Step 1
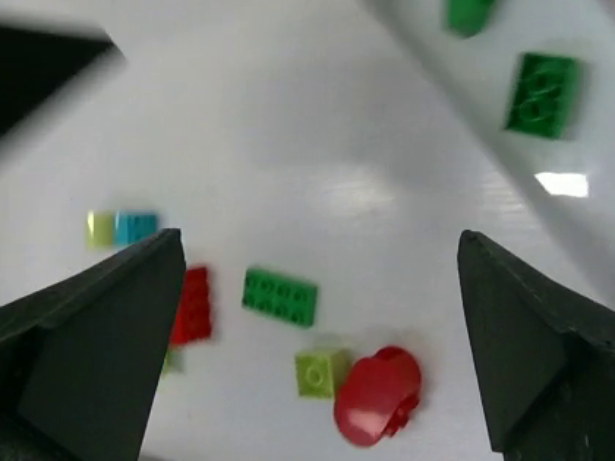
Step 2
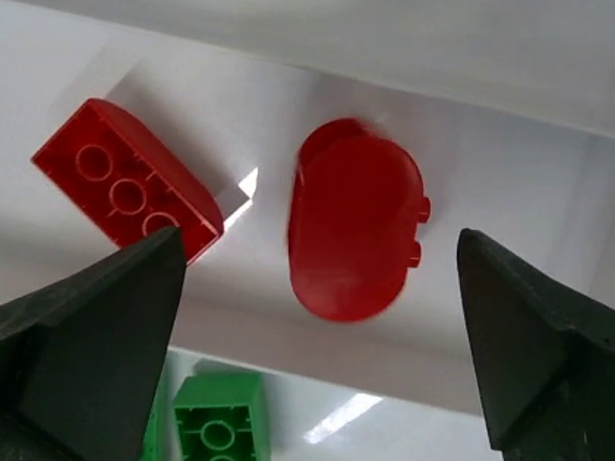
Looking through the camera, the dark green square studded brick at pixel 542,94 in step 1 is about 32.2 cm away.
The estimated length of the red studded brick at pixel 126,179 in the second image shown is 6.3 cm.
